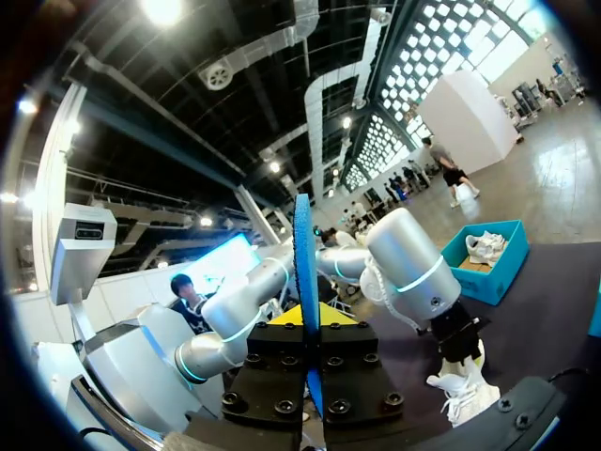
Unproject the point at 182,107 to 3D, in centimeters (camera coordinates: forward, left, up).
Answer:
(286.2, 274.8, 258.7)

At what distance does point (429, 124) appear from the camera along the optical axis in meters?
4.746

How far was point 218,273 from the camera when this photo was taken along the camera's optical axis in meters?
1.960

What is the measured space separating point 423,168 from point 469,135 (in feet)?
9.711

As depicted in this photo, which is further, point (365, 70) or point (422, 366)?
point (365, 70)

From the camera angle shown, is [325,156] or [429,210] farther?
[325,156]

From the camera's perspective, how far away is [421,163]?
6.468 meters

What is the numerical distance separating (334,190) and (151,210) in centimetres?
651.2

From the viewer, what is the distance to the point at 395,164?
689.4cm

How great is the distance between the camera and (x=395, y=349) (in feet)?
2.019

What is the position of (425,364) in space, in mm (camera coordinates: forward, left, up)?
(448, -356, -423)

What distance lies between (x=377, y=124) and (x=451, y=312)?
832.1 centimetres

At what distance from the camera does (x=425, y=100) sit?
4.138 meters

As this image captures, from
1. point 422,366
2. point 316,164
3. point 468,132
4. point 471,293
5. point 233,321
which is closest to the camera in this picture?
point 233,321

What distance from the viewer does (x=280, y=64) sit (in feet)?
10.606

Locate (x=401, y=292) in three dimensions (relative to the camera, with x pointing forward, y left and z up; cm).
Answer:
(27.4, -13.5, -9.5)

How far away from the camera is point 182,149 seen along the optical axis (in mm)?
3692

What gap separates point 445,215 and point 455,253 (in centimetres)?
349.3

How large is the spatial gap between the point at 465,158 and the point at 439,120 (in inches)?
52.09

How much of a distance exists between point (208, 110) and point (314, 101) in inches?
115.41

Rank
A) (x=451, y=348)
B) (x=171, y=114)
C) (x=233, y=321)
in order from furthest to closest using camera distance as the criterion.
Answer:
(x=171, y=114)
(x=233, y=321)
(x=451, y=348)

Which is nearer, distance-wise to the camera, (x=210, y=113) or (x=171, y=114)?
(x=171, y=114)

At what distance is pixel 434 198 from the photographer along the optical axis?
5073mm
